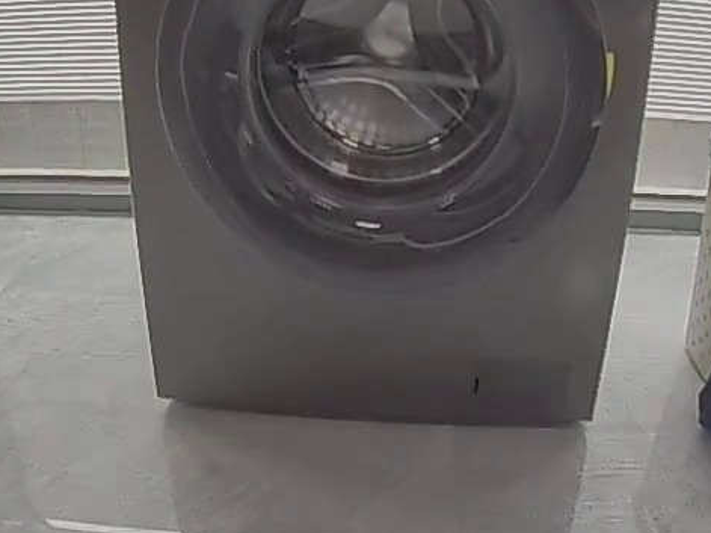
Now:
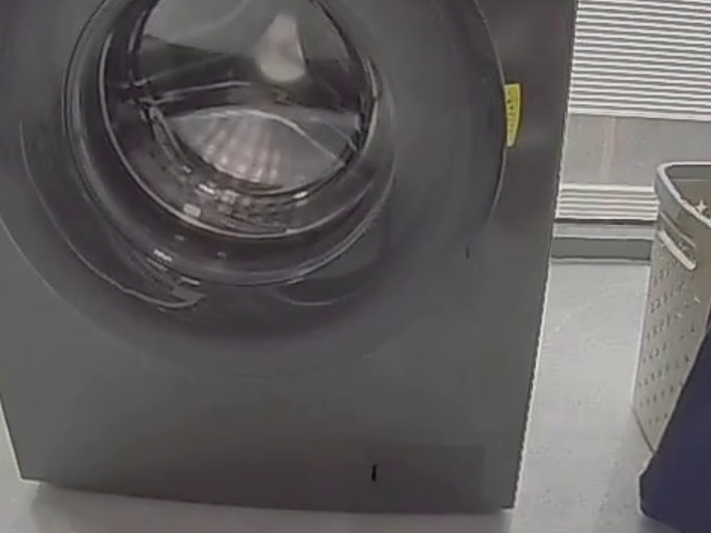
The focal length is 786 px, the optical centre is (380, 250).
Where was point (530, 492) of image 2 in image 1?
[604, 411]
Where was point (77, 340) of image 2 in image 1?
[227, 269]
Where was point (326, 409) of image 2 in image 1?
[439, 330]
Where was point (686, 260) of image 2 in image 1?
out of view
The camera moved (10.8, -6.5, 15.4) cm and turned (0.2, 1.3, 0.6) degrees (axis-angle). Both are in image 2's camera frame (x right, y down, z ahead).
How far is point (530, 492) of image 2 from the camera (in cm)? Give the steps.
Match in image 1: (604, 411)
Lens distortion: too large to triangulate
Depth ≈ 92.5 cm
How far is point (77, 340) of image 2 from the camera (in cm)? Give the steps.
Match in image 1: (227, 269)
Lens distortion: too large to triangulate
Depth ≈ 78.6 cm
